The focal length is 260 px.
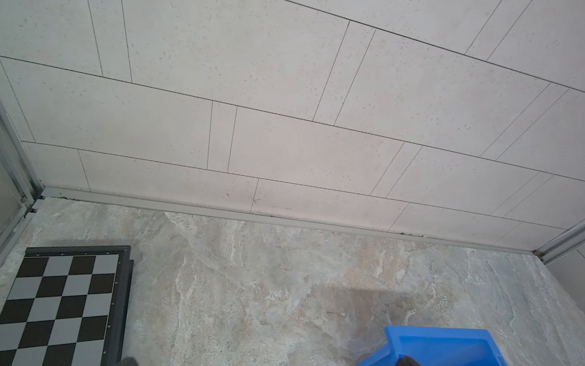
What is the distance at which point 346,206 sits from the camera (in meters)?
0.54

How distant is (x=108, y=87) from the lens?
353 mm

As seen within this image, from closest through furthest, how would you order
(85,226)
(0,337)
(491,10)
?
1. (0,337)
2. (491,10)
3. (85,226)

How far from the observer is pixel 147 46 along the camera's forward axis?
1.072 feet

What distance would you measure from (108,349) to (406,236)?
1.823 feet

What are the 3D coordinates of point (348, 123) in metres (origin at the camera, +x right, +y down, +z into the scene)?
(0.084, -0.084, 0.425)

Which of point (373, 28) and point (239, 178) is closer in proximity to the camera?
point (373, 28)

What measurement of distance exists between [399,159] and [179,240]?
1.312ft

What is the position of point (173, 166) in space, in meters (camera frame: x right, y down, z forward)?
(-0.205, -0.024, 0.442)

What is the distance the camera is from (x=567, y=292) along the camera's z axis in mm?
608

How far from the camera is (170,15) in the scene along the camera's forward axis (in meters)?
0.31

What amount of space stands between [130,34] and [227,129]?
0.16 meters

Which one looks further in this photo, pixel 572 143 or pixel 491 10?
pixel 572 143

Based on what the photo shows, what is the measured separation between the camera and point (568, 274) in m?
0.65

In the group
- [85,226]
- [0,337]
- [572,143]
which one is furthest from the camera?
[572,143]

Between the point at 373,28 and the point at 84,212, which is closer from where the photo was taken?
the point at 373,28

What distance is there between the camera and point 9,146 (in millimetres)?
372

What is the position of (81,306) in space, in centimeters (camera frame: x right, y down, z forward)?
(-25.3, 13.8, 28.6)

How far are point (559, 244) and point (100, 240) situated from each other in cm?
98.7

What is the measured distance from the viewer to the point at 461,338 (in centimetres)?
33.2

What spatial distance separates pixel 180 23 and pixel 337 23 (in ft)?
0.61

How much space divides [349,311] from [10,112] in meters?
0.58

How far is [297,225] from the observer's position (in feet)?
1.72
